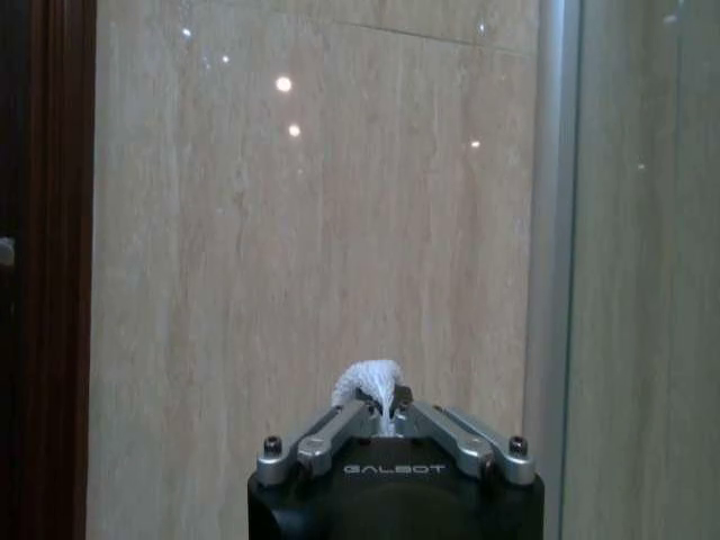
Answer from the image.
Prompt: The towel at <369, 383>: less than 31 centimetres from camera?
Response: yes

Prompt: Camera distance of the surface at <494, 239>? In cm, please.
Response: 44.4 centimetres

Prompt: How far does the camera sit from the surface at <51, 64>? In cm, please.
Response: 36.6 centimetres

